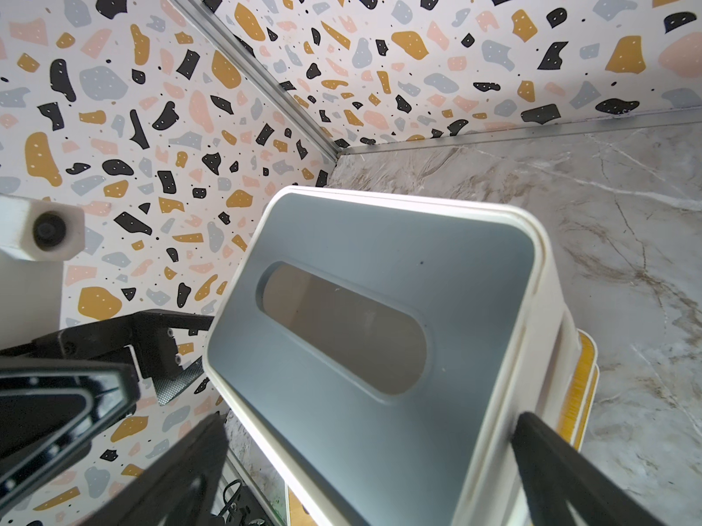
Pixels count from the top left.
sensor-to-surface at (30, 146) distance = 50 cm
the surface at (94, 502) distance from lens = 62 cm
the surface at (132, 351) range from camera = 23 cm
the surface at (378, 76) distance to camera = 56 cm
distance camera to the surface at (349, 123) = 72 cm
